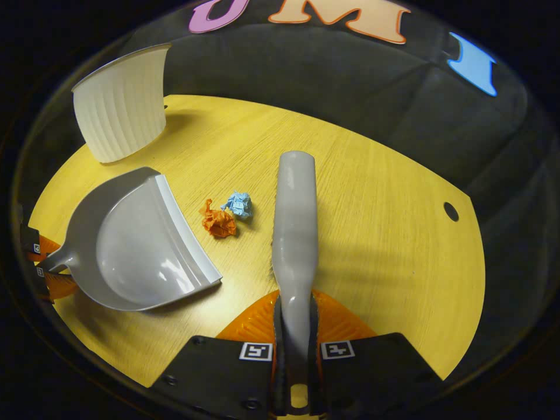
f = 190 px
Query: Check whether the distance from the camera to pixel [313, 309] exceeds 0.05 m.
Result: yes
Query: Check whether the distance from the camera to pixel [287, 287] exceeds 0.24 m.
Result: no
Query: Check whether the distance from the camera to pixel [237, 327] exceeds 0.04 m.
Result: yes
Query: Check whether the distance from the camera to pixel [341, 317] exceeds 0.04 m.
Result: yes
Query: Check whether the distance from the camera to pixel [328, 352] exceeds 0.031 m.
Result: yes
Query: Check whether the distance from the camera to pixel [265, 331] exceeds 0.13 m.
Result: no
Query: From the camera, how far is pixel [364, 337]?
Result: Depth: 0.065 m.
